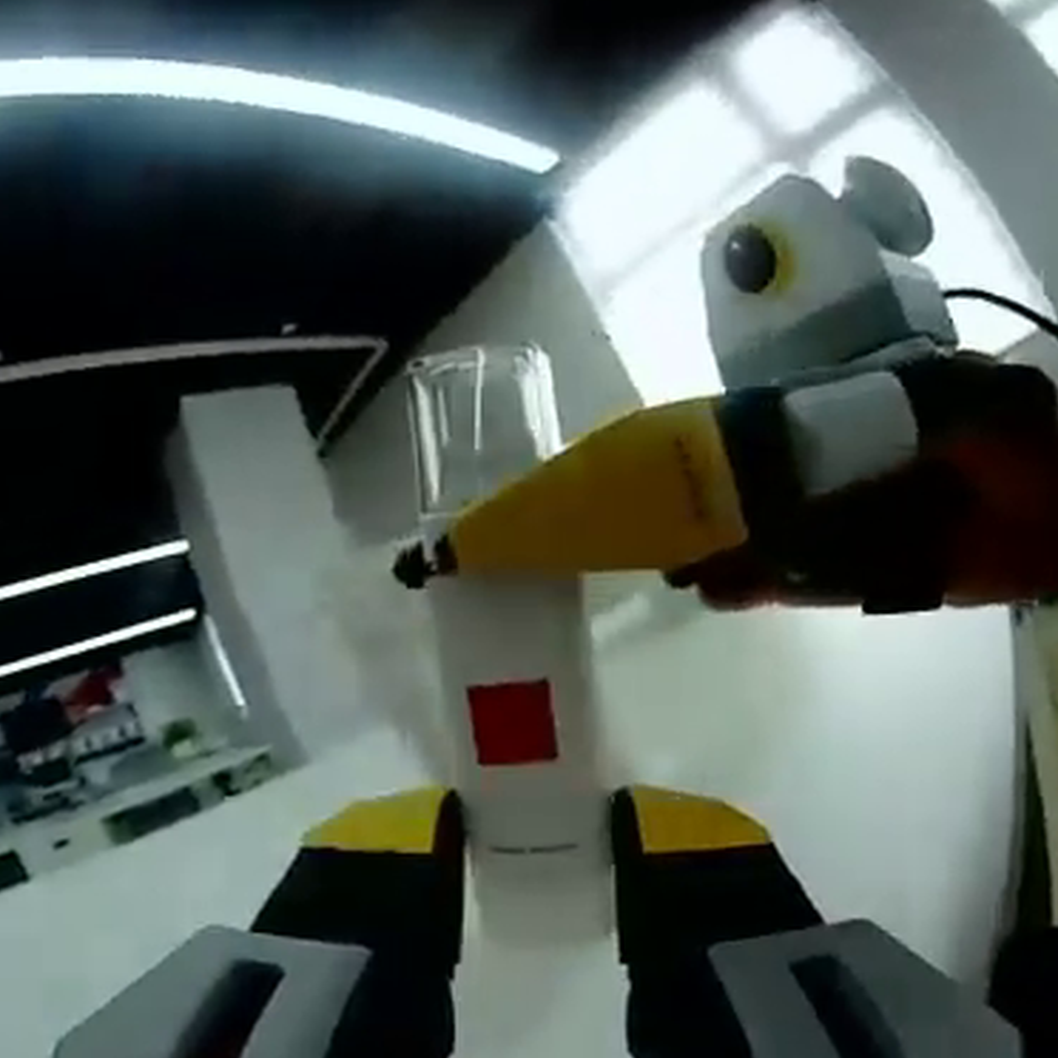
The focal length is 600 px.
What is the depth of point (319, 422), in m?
4.214
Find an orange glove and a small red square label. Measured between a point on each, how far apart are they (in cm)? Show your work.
Orange glove: at (1011, 521), depth: about 13.8 cm
Small red square label: at (507, 692), depth: about 10.6 cm
Offset across the image: about 15.1 cm
Depth offset = 13.8 - 10.6 = 3.2 cm
Straight-line distance = sqrt(offset across the image^2 + depth offset^2) = sqrt(15.1^2 + 3.2^2) = 15.4 cm
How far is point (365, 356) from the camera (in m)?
3.707
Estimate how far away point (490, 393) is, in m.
0.119
